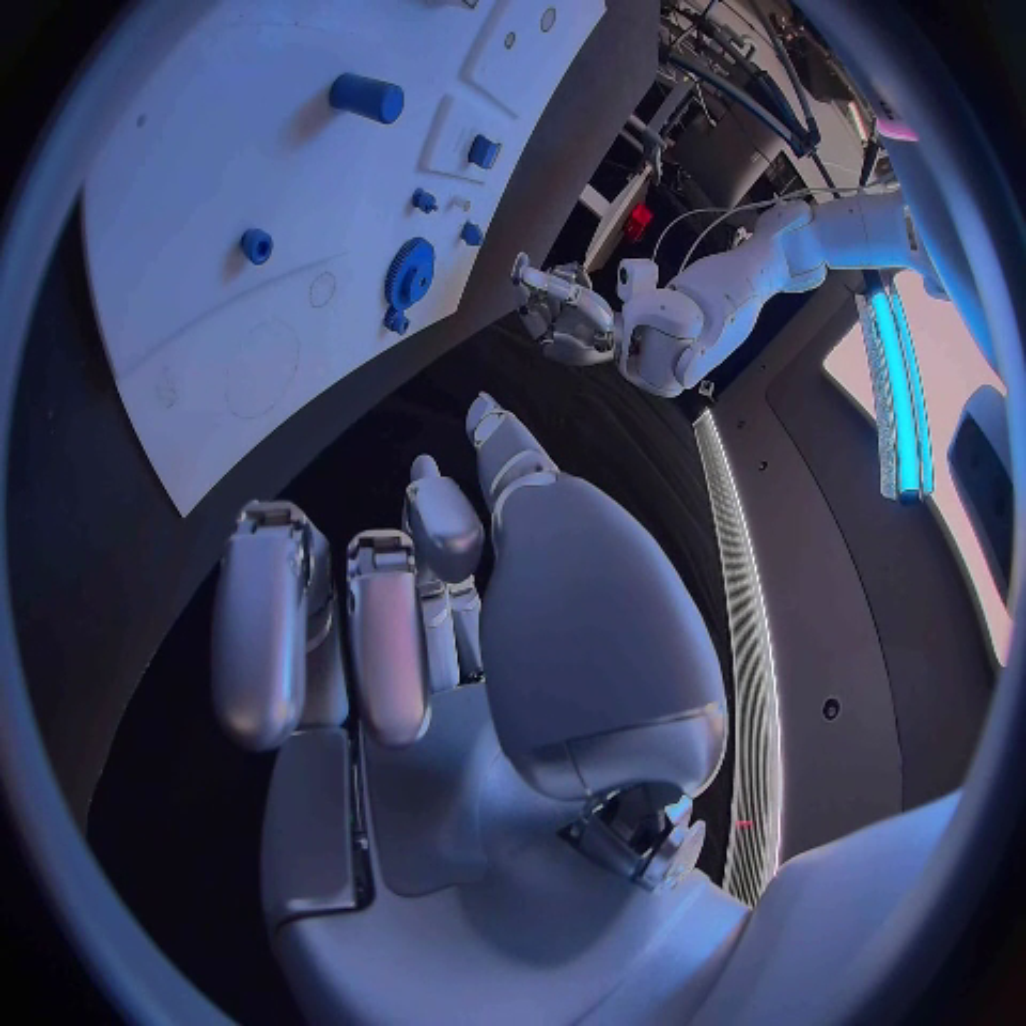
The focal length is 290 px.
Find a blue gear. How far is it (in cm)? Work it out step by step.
Position in the image: (411, 272)
Edge pixels: (384, 326), (427, 242)
Size in the image = sqrt((427 - 384)**2 + (326 - 242)**2) = 94 px
Physical size ~ 7.7 cm
Depth = focal length * physical size / size in the image = 290 * 7.7 / 94 = 23.8 cm
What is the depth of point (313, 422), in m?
0.252
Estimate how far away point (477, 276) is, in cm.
39.1
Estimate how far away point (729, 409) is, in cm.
227.2
